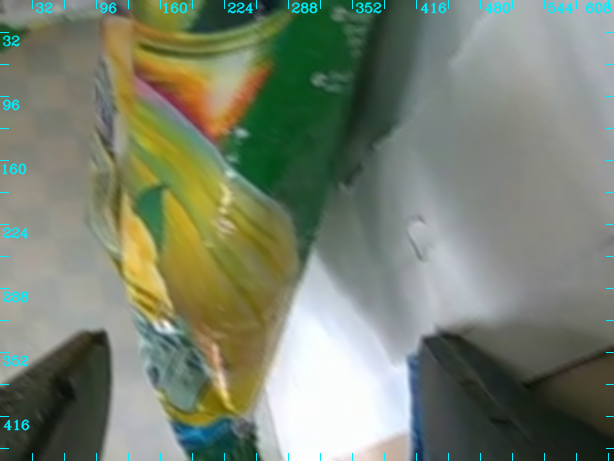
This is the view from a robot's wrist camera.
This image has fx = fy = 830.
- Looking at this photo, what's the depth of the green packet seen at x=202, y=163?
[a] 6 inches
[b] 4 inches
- [a]
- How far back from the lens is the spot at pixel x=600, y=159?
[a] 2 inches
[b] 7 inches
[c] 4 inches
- [c]
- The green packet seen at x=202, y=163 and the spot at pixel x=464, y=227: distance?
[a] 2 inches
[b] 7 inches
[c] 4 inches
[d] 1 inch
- [a]
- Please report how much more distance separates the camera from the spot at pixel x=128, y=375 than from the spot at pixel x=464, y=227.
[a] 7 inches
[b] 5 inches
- [b]
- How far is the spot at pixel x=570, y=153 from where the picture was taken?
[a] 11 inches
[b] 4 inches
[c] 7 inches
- [b]
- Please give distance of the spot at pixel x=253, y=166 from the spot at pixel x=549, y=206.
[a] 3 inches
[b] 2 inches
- [b]
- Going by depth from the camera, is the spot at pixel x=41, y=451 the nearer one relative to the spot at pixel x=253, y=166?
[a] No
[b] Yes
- [b]
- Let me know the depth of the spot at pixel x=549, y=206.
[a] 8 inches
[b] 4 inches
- [b]
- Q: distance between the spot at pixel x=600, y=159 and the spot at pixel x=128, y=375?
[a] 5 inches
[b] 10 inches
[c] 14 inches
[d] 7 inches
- [d]
